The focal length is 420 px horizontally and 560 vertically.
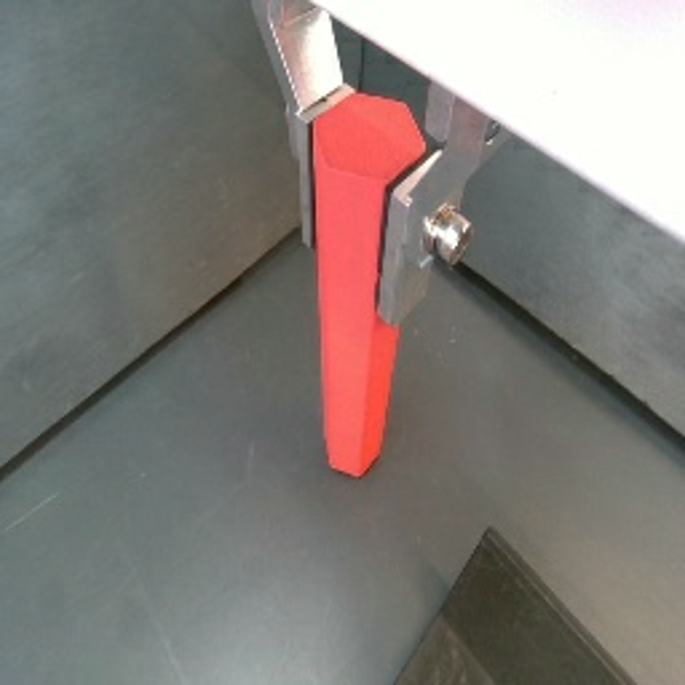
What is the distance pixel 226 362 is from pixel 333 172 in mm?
176

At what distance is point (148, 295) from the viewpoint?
273mm

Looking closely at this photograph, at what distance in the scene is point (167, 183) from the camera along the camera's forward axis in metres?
0.276

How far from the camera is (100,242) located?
0.259 metres

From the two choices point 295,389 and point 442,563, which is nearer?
point 442,563

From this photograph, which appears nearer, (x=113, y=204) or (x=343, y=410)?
(x=343, y=410)

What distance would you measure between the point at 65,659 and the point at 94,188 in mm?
196

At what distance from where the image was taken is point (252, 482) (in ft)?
0.778

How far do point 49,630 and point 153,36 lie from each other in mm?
266

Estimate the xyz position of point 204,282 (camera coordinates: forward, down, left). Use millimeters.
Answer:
(290, -33, 90)

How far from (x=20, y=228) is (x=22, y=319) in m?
0.039

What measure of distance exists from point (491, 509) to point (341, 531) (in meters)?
0.081

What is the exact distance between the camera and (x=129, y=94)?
264mm

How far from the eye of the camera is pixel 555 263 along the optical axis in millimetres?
263

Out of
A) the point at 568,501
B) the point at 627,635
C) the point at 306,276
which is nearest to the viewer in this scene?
the point at 627,635

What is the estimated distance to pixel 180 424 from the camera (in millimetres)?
257

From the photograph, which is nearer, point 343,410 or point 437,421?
point 343,410

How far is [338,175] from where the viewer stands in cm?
12.3

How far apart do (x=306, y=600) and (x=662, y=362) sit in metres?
0.217

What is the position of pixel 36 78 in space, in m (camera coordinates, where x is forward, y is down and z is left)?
(0.241, -0.116, 0.173)

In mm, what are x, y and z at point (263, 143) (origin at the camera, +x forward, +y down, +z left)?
(308, -112, 52)

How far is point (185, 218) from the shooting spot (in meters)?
0.283

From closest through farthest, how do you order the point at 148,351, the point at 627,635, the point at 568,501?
the point at 627,635 < the point at 568,501 < the point at 148,351
